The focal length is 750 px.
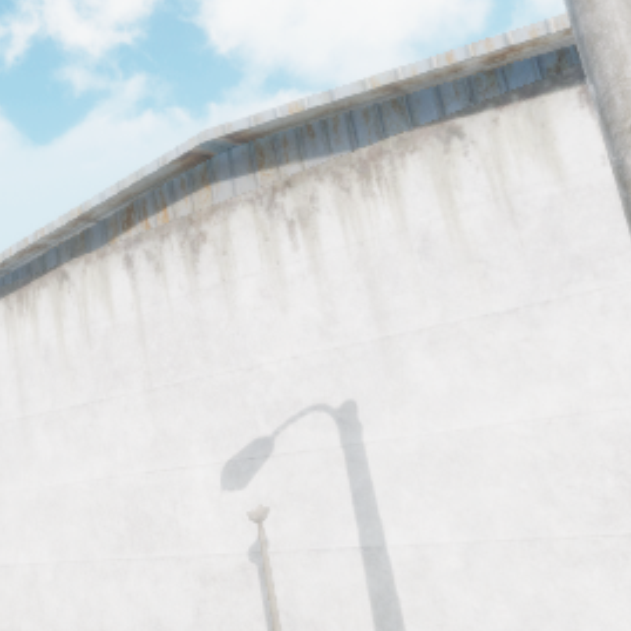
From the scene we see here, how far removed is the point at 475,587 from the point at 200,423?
474 cm

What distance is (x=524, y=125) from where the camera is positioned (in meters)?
9.54

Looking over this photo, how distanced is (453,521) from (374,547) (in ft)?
4.09

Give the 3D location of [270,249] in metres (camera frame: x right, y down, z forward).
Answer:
(-0.72, -1.06, 11.58)

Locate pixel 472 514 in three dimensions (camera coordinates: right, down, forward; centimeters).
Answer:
(192, 242, 1002)

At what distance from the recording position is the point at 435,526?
10.3m

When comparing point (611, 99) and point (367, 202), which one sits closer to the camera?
point (611, 99)

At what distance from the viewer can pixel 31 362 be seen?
14.6m

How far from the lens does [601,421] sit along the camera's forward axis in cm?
919

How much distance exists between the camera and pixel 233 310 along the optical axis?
11968 mm

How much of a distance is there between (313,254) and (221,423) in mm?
3119

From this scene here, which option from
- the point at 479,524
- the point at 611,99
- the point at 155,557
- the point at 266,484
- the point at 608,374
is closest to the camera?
the point at 611,99

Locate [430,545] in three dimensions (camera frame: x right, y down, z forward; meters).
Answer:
(1.43, 2.89, 10.33)

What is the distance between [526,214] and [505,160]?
75 cm

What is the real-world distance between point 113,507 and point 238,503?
2.76m

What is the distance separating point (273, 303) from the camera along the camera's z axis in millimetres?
11568

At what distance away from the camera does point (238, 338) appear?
11922 mm

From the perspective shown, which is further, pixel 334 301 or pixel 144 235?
pixel 144 235

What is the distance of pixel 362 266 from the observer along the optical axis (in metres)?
10.8

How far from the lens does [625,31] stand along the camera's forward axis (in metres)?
3.71

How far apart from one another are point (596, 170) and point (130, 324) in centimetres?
800

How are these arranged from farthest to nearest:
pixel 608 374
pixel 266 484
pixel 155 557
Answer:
pixel 155 557 > pixel 266 484 > pixel 608 374

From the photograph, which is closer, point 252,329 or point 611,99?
point 611,99
